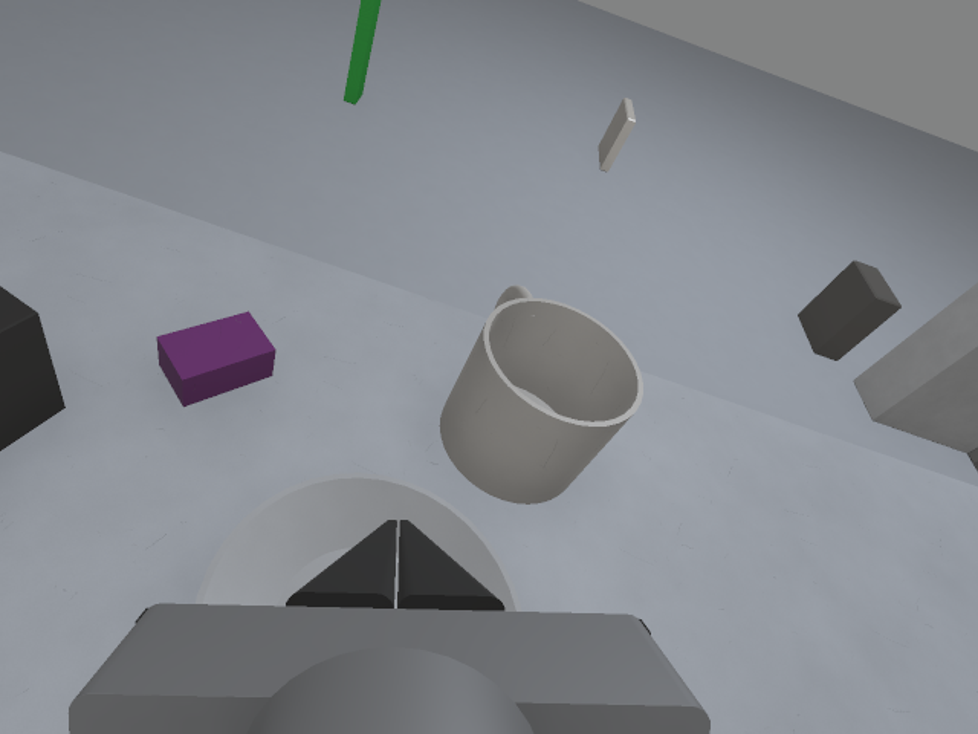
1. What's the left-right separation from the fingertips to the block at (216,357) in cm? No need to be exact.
left by 10cm
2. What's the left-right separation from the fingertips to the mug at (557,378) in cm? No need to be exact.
right by 10cm
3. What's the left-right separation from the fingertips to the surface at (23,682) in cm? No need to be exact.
left by 14cm
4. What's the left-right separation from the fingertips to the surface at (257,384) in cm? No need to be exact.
left by 9cm
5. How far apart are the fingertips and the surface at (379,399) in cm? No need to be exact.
19cm
